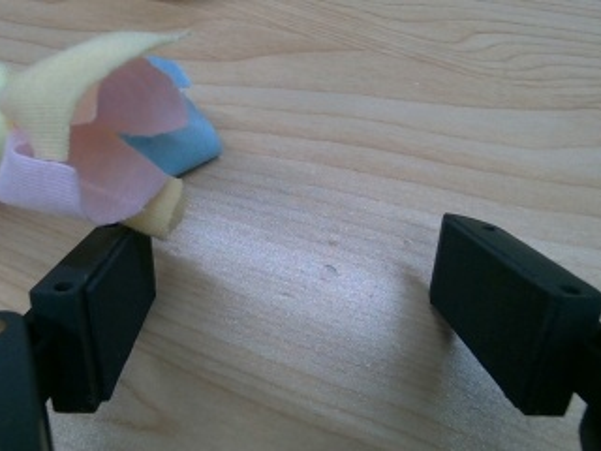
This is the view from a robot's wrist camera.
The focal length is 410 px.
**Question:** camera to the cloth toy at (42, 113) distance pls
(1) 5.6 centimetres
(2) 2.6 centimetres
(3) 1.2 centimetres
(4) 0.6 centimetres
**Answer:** (1) 5.6 centimetres

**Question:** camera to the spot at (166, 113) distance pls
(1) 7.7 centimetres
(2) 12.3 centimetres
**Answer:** (1) 7.7 centimetres

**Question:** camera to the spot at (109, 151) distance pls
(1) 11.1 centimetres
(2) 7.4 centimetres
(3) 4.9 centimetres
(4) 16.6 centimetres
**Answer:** (2) 7.4 centimetres

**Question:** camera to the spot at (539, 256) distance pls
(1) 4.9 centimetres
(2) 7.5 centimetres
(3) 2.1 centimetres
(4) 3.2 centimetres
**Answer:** (2) 7.5 centimetres

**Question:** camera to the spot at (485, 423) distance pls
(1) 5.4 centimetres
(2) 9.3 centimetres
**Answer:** (2) 9.3 centimetres

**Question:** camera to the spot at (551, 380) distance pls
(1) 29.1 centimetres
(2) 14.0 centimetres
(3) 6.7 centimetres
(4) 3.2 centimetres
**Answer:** (3) 6.7 centimetres

